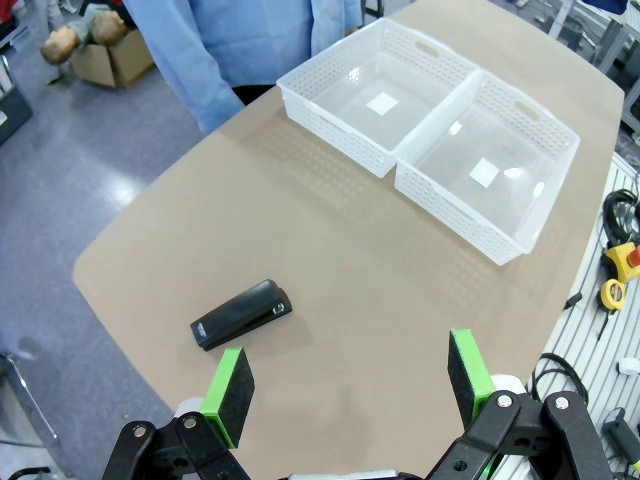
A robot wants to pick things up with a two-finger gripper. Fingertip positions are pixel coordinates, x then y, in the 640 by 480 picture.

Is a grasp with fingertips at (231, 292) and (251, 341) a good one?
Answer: Yes

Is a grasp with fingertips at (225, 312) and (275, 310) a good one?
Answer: No

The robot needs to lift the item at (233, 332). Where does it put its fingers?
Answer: [[226, 290], [258, 342]]

